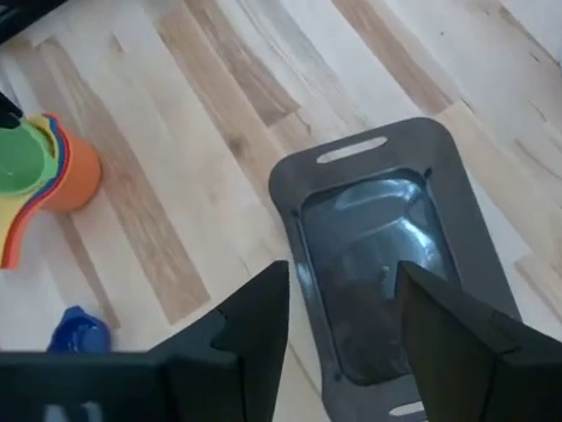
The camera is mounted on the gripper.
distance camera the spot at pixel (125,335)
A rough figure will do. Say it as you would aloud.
Thirty-seven centimetres

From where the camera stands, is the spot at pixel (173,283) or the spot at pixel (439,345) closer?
The spot at pixel (439,345)

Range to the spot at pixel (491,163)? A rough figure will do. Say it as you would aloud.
Thirty-three centimetres

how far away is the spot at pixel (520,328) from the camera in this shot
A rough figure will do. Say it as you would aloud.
Six centimetres

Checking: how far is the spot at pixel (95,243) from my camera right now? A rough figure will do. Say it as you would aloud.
Forty centimetres

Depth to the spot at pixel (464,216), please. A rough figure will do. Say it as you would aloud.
Thirty-one centimetres

